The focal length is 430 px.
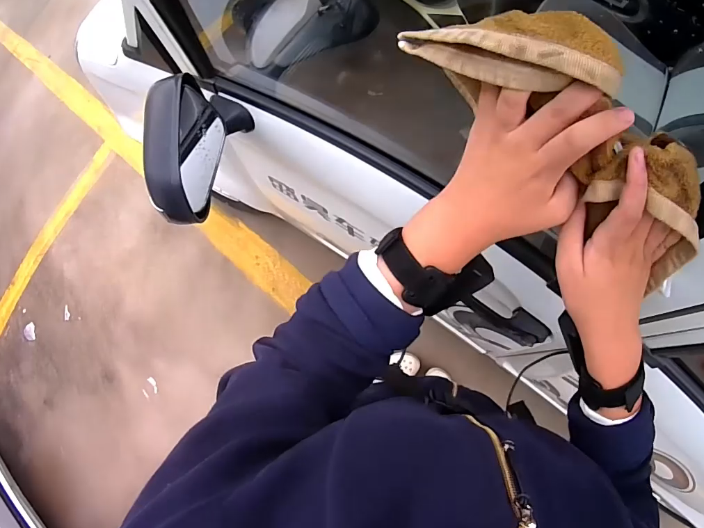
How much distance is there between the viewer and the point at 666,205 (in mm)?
212

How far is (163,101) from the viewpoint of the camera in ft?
1.471

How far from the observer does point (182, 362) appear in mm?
1446

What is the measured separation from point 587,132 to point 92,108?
2253mm

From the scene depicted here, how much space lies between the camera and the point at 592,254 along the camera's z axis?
27.1 centimetres

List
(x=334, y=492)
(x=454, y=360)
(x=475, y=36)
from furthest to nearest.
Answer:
(x=454, y=360) → (x=475, y=36) → (x=334, y=492)

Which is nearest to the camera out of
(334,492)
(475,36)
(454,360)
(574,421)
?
(334,492)

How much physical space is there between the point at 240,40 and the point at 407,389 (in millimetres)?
668

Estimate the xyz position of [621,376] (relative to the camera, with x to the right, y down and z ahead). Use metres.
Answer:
(0.220, 0.080, 0.287)

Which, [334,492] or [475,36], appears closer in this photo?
[334,492]

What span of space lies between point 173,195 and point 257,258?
1062 millimetres

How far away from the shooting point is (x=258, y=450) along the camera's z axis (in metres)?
0.215

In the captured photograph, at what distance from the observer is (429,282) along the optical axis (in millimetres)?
311

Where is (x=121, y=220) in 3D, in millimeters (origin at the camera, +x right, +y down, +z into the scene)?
(-943, -211, 1589)

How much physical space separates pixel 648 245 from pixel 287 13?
0.736m

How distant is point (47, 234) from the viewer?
166.0 centimetres

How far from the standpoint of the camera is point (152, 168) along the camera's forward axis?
44.5 cm

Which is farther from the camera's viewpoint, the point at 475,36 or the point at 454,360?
the point at 454,360

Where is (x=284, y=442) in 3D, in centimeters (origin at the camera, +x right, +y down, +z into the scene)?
(-3.8, 10.1, 22.6)

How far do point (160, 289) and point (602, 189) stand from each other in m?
1.563

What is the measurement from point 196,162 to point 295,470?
44.2 centimetres

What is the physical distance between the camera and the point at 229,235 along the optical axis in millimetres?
1537
